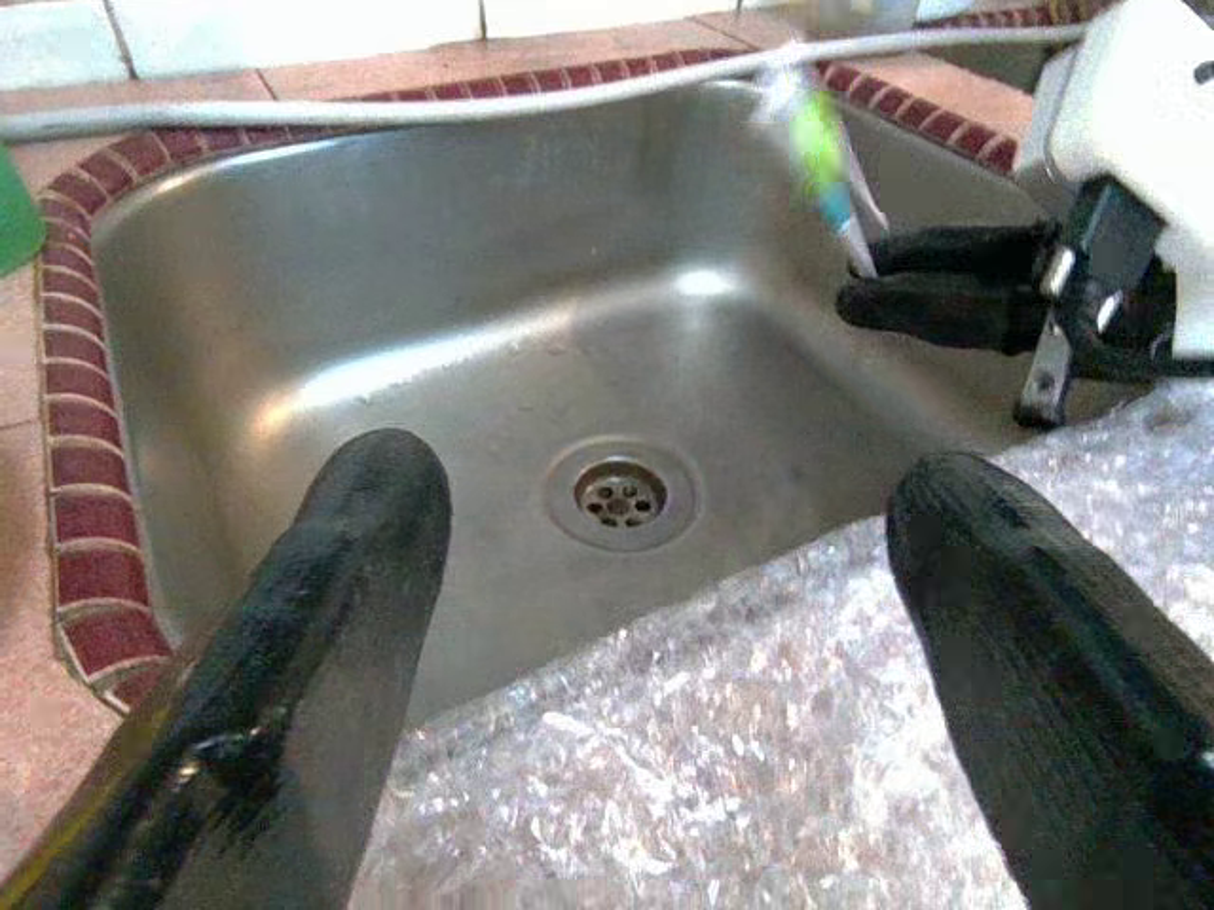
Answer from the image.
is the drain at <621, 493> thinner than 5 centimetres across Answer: nope
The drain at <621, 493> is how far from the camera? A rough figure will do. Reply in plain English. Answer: The camera is 43 centimetres from the drain at <621, 493>.
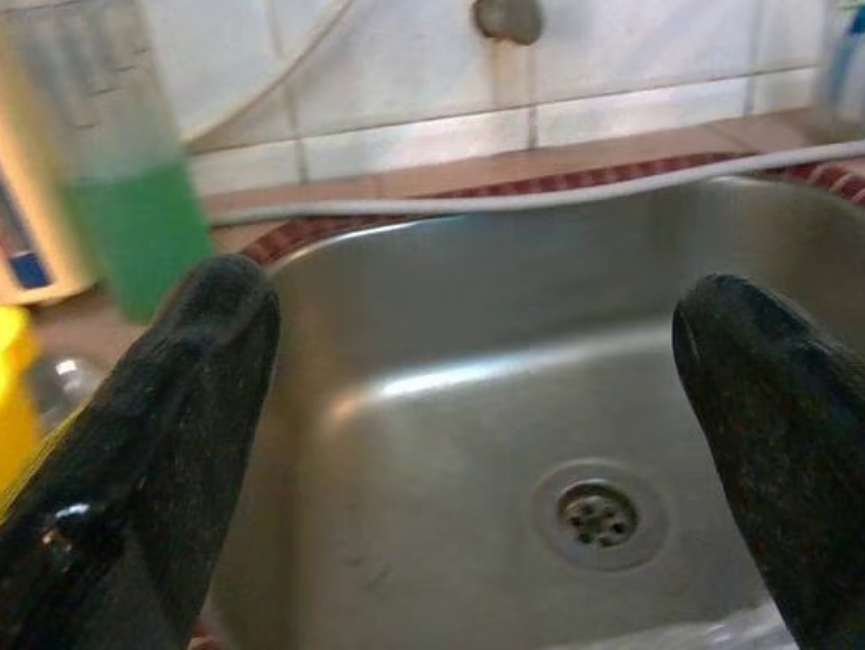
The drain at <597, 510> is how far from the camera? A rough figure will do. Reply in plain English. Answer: The camera is 41 centimetres from the drain at <597, 510>.
